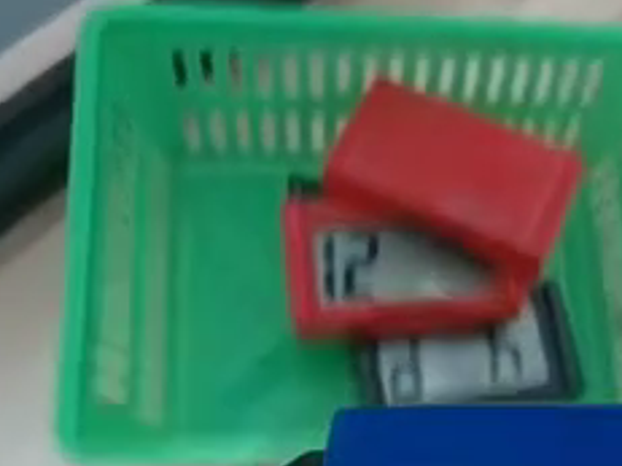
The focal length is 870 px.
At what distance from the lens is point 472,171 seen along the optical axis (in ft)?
0.743

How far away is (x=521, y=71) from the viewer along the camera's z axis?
0.792 feet

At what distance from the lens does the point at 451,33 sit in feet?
0.754

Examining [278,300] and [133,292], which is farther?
[278,300]

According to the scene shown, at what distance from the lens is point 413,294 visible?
22.9cm

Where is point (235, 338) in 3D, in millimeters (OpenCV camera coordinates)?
(-20, 30, 255)

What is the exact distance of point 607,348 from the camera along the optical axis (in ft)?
0.807

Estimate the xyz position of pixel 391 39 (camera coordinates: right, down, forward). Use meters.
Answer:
(0.022, -0.049, 0.232)

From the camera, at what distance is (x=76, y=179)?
0.702ft

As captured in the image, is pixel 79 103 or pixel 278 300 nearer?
pixel 79 103

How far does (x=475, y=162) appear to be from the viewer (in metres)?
0.228

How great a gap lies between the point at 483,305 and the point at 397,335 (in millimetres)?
25

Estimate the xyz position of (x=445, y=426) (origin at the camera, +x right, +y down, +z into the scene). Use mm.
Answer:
(15, 21, 94)

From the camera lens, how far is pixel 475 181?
226 millimetres

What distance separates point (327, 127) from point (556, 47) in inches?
2.76

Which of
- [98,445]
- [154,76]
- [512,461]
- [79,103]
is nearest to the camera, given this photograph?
[512,461]

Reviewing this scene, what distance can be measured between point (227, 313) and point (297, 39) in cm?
7.8

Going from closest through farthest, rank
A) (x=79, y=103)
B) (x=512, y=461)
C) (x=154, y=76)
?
(x=512, y=461) < (x=79, y=103) < (x=154, y=76)

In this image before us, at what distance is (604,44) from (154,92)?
0.120m

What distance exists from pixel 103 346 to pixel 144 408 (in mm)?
26

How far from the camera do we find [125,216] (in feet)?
0.758

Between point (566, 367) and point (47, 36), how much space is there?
0.611ft
